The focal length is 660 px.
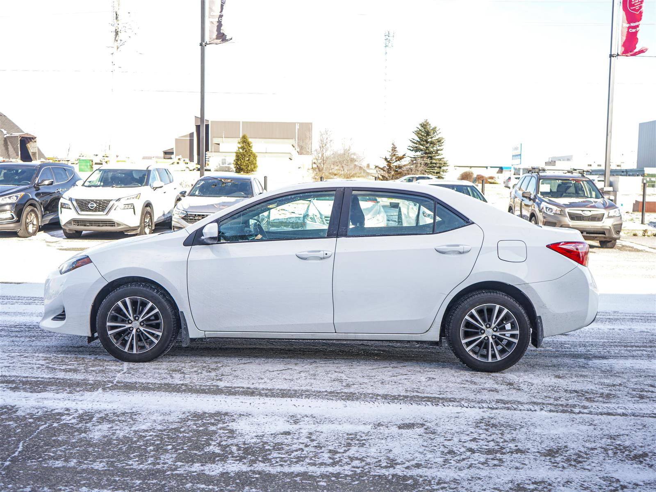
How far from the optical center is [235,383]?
5238 millimetres

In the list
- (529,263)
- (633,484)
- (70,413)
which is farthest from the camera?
(529,263)

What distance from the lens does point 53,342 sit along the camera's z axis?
6.45m

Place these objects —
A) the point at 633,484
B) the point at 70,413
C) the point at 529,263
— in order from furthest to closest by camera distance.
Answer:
the point at 529,263 → the point at 70,413 → the point at 633,484

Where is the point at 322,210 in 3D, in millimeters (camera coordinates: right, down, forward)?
(-48, -303, 5734)

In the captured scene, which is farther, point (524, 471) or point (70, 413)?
point (70, 413)

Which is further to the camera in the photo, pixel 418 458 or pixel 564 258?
pixel 564 258

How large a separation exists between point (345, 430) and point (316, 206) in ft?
6.94

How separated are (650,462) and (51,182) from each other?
638 inches

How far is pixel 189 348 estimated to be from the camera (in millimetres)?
6340

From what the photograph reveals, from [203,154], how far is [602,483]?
21.9 meters

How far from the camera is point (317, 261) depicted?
5.52m

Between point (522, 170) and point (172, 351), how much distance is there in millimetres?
53559

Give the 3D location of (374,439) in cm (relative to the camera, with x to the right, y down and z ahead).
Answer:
(29, 121, 416)

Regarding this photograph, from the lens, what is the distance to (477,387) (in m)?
5.25

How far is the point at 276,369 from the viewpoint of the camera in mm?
5664

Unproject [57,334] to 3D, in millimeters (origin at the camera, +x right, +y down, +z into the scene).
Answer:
(-2758, 904, 6766)

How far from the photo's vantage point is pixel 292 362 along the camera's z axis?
19.4ft

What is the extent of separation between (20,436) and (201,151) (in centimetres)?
1999

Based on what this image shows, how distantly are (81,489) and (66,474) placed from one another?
23cm

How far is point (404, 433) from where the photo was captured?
14.0ft

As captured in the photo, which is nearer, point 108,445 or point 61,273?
point 108,445

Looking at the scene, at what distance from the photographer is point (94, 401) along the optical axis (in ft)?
15.6
